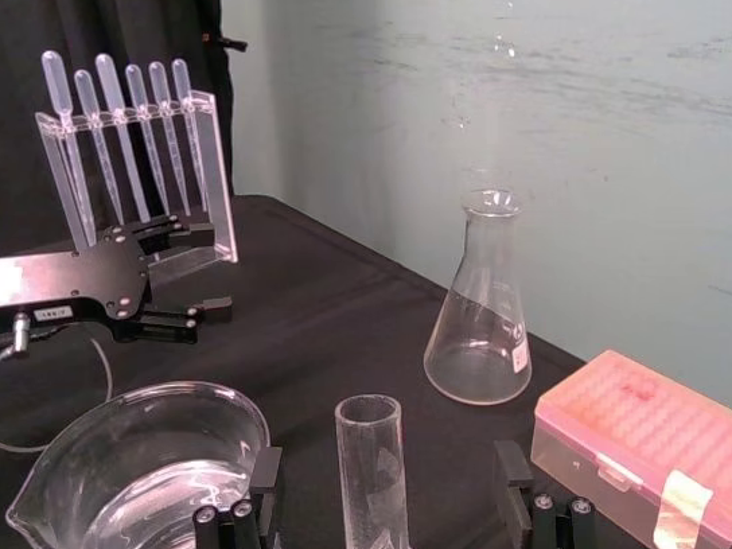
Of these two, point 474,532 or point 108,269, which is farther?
point 108,269

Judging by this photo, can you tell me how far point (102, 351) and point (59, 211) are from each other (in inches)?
31.12

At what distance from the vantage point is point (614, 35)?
0.608m

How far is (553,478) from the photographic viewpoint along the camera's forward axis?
0.346 metres

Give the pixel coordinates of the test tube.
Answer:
(373, 485)

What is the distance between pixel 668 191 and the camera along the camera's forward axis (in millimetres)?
616

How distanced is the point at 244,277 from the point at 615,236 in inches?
18.55

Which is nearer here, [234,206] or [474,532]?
[474,532]

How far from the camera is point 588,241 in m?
0.721

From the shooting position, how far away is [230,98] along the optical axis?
1.172 meters

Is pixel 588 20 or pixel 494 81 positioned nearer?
pixel 588 20

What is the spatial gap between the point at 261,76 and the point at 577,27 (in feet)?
2.757

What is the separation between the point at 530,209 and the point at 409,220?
0.280 metres

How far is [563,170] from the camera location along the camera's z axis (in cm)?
71.7

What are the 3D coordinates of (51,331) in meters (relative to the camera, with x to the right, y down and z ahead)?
(-0.216, 0.039, 0.358)

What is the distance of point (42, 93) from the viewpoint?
3.176ft

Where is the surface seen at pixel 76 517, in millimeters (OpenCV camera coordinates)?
(-119, 100, 213)

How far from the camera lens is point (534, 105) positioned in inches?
28.31
